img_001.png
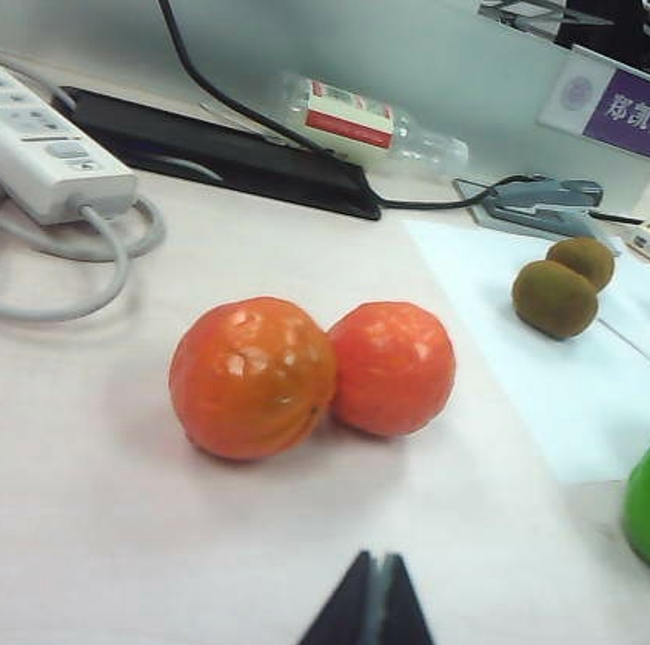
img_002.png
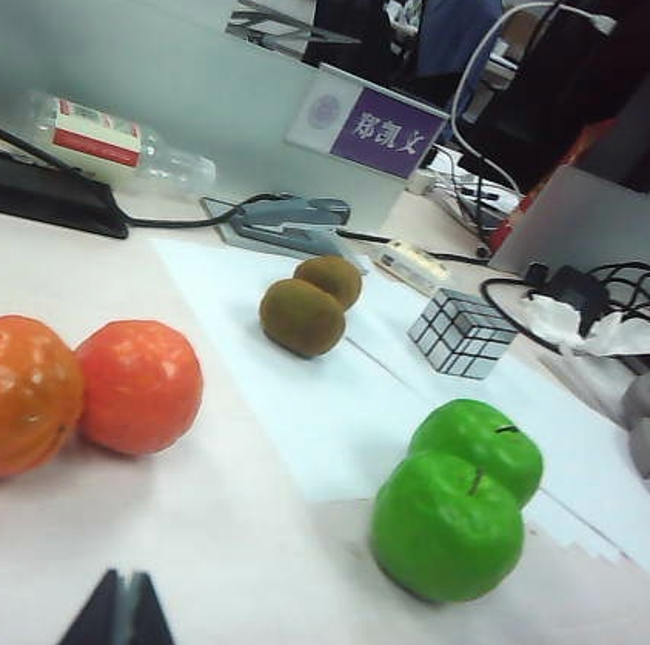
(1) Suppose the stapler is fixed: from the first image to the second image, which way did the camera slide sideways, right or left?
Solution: right
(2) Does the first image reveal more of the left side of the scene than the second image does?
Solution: yes
